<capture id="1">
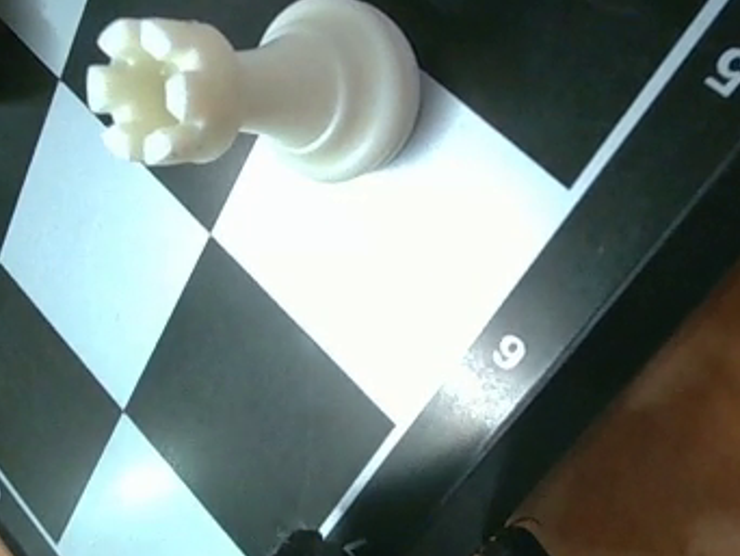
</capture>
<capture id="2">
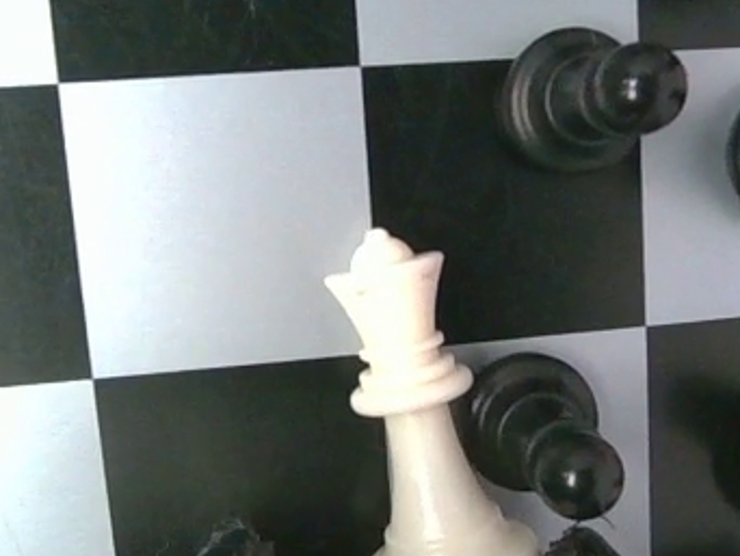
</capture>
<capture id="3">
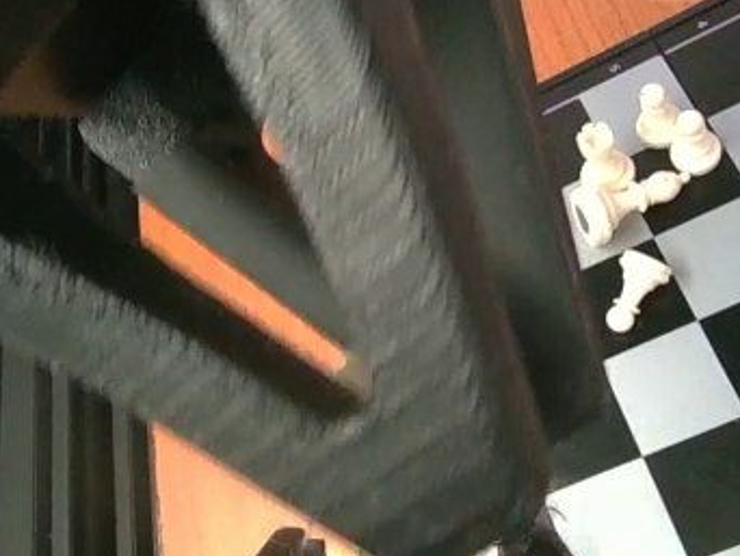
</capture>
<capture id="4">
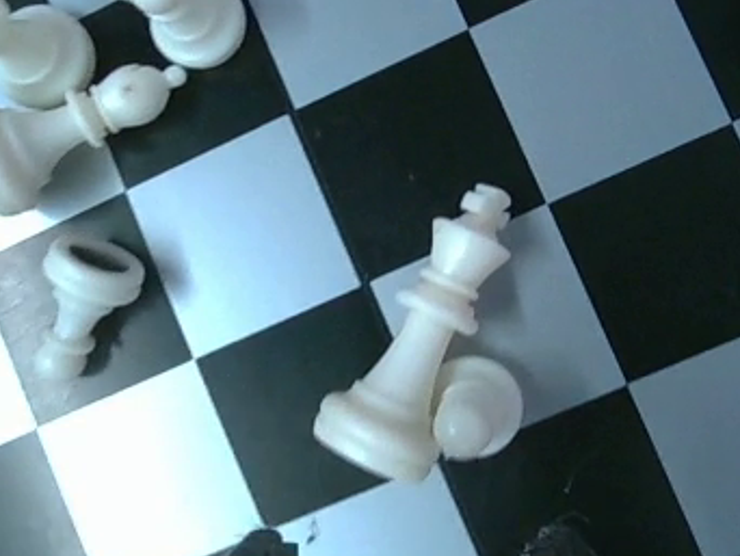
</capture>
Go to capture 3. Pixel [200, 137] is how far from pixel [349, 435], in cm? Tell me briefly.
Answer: Close to 6.2 centimetres.
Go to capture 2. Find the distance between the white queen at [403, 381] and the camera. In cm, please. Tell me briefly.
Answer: That's 8.5 centimetres.
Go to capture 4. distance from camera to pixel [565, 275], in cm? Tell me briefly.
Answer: It's 13.5 centimetres away.
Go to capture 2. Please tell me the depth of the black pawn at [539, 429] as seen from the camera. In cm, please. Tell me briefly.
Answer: It's about 8.3 centimetres away.
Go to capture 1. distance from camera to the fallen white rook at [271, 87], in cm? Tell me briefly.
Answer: Close to 9.0 centimetres.
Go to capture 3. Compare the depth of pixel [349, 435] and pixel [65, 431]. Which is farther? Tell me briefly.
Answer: I'd go with pixel [65, 431].
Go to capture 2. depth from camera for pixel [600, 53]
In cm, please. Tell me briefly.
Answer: Its depth is about 7.9 centimetres.
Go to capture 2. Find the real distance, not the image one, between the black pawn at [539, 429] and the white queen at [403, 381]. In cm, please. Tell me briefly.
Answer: About 1.4 centimetres apart.
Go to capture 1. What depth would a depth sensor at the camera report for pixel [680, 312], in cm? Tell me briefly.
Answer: The depth is 8.4 centimetres.
